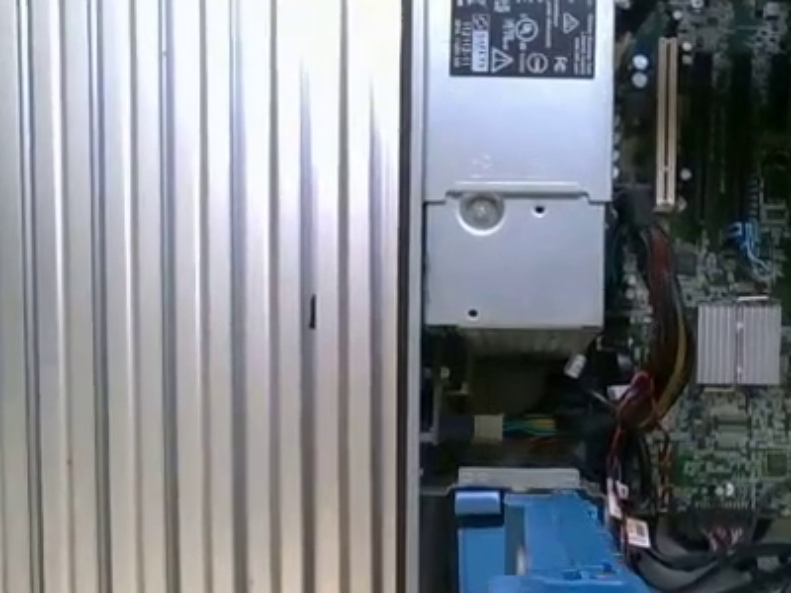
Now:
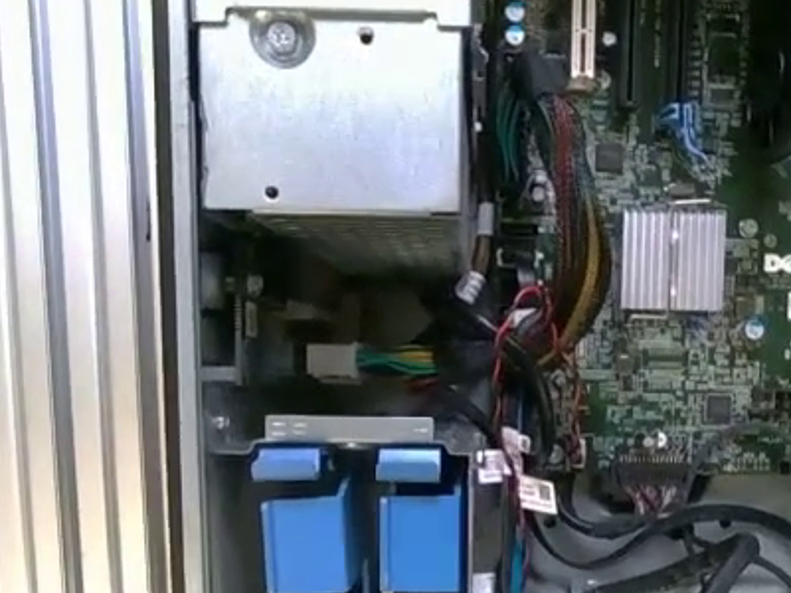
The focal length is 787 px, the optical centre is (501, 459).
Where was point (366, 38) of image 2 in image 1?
[539, 210]
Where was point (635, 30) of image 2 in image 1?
[706, 167]
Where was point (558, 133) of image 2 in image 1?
[654, 254]
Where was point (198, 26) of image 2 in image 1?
[427, 204]
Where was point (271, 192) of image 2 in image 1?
[472, 313]
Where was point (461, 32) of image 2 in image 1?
[605, 205]
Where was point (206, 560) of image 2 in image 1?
[416, 571]
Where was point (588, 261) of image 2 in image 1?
[678, 349]
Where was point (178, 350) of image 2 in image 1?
[408, 422]
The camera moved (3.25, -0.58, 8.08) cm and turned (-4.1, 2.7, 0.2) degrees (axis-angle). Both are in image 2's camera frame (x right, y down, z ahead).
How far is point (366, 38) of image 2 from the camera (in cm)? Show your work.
Same point in image 1: (539, 210)
Lens distortion: small
Corrected for the turn = (539, 210) rotated by (4.1, -2.7, -0.2) degrees = (501, 147)
Parallax in x = 501 − 366 = 135 px
Pixels from centre = 501 − 501 = 0 px
Depth = (focal length × move right − pixels from centre × move ahead) / parallax = (787 × 3.25 − 0 × 8.08) / 135 = (2557.75 − 0) / 135 = 2557.75 / 135 = 18.9 cm
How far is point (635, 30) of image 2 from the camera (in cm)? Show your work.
Same point in image 1: (706, 167)
Lens distortion: small
Corrected for the turn = (706, 167) rotated by (4.1, -2.7, -0.2) degrees = (671, 104)
Parallax in y = 104 − 30 = 74 px
Pixels from centre = 104 − 459 = -355 px
Depth = (focal length × move down − pixels from centre × move ahead) / parallax = (787 × (-0.58) − (-355) × 8.08) / 74 = (-456.46 − (-2868.4)) / 74 = 2411.94 / 74 = 32.6 cm
